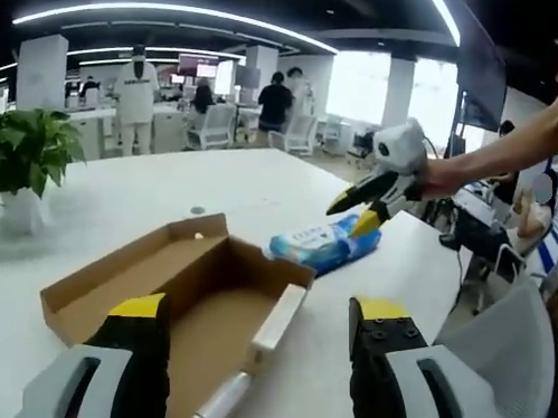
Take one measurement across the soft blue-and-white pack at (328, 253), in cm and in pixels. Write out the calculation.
Real size ≈ 9.5 cm
Opposite edges: (320, 225), (333, 270)
Apparent size = sqrt((333 - 320)^2 + (270 - 225)^2) = 47 px
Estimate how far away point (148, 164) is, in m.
0.907
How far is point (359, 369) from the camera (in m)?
0.066
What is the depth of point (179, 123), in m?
2.980
